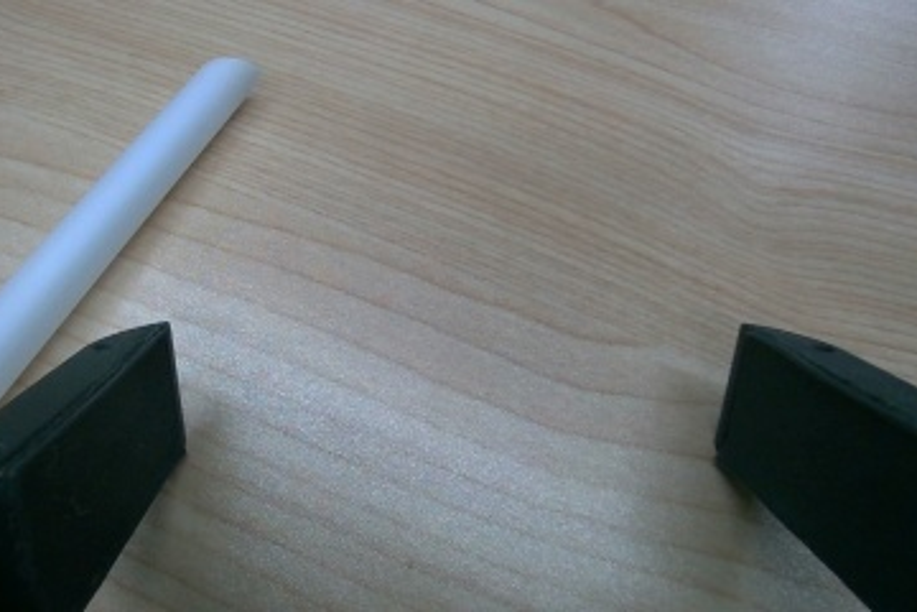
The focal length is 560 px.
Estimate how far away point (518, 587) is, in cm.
8.8
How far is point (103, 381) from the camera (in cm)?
6.6
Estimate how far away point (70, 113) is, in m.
0.133
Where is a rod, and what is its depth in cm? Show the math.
Position in the image: (77, 269)
Opposite edges: (28, 255), (77, 299)
Size in the image = sqrt((77 - 28)**2 + (299 - 255)**2) = 66 px
Real size ~ 1.3 cm
Distance = focal length * real size / size in the image = 560 * 1.3 / 66 = 11.0 cm
